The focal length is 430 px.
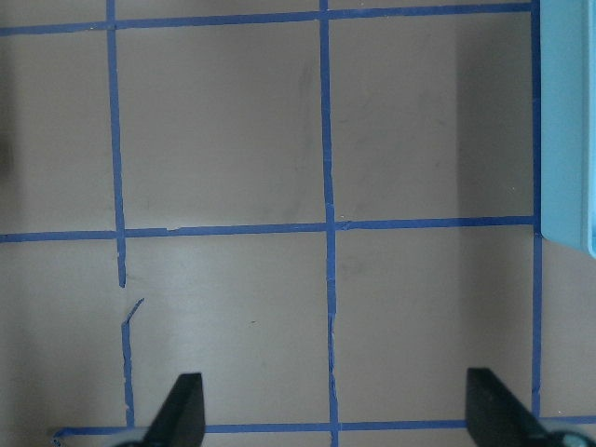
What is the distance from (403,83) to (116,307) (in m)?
0.429

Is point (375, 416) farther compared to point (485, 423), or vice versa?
point (375, 416)

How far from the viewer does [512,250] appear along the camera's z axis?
0.502 m

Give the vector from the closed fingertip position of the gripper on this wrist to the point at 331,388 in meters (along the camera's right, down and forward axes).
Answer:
(0.023, 0.142, 0.357)

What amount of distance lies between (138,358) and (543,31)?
23.63 inches

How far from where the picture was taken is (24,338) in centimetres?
52.1

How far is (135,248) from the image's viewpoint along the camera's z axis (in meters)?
0.511

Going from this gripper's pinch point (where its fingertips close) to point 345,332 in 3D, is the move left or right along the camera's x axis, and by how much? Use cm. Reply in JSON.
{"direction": "right", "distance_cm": 3.8}

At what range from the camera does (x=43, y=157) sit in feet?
1.661

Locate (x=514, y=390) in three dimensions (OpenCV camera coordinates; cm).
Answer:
(25.2, 20.3, 51.2)

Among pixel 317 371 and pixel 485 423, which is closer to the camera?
pixel 485 423

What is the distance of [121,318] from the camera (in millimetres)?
517

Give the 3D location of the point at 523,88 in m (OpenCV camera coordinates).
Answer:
(0.251, -0.151, 0.490)

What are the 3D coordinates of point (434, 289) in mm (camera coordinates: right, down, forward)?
(154, 81, 507)

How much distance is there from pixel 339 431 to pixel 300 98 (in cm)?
40.0

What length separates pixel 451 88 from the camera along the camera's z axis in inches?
19.36

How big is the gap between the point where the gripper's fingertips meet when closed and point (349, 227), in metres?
0.351

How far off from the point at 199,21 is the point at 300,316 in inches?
14.21

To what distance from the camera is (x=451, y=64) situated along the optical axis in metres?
0.490

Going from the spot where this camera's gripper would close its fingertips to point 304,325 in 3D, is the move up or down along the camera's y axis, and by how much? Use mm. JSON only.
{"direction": "down", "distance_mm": 65}

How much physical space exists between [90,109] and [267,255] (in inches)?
10.55

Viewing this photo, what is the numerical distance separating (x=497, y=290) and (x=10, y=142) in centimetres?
60.0

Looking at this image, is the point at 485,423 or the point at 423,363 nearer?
the point at 485,423

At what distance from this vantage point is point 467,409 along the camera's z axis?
14.4 centimetres

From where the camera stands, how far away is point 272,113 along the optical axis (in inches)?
19.59
